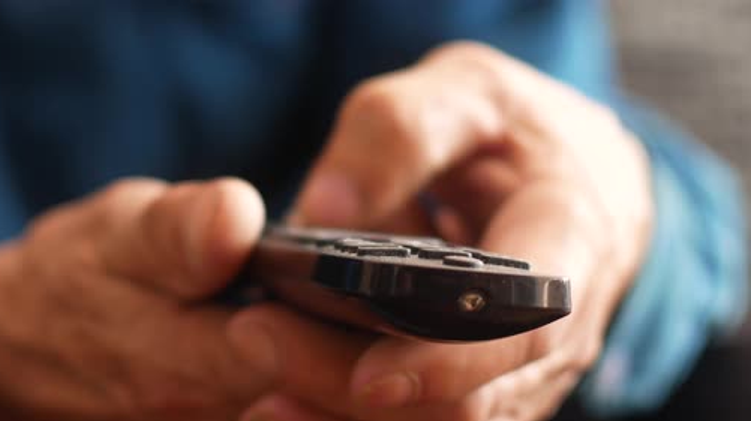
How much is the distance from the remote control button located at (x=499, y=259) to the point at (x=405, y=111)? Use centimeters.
Around 13.4 cm, point to point.
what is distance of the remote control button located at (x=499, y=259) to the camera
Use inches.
About 12.3 in from the camera.
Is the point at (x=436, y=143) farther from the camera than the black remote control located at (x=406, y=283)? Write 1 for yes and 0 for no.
1
